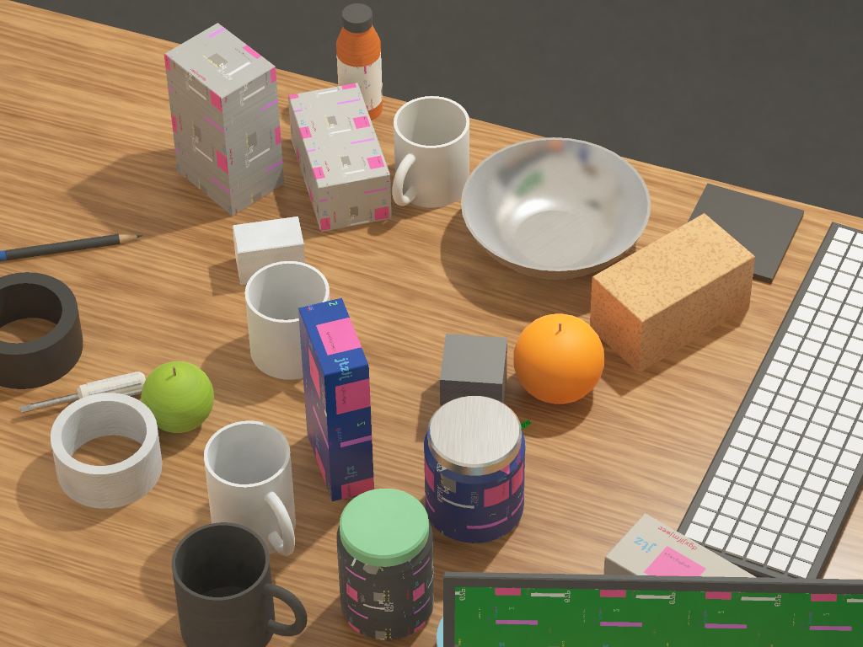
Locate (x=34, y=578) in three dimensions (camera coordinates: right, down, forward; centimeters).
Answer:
(-34.6, 22.2, 226.6)

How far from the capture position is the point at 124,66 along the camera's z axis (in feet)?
8.912

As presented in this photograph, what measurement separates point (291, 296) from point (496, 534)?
32.8 centimetres

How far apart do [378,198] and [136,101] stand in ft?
1.018

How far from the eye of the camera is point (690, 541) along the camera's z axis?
2.193 metres

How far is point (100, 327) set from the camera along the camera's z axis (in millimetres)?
2467

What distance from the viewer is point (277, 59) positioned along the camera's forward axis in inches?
143.20

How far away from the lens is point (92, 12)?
12.173ft

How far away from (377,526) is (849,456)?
0.456 metres

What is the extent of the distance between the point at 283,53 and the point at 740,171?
0.666m

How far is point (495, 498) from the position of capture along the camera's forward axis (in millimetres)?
2239

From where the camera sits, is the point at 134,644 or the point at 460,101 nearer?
the point at 134,644

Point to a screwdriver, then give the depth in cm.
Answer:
(103, 386), 239.0 cm

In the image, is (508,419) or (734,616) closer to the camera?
(734,616)

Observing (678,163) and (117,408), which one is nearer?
(117,408)

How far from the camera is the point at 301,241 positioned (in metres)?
2.476

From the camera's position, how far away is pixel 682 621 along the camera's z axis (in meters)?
2.017

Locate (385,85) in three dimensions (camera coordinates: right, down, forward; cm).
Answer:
(-6.3, -32.9, 359.8)
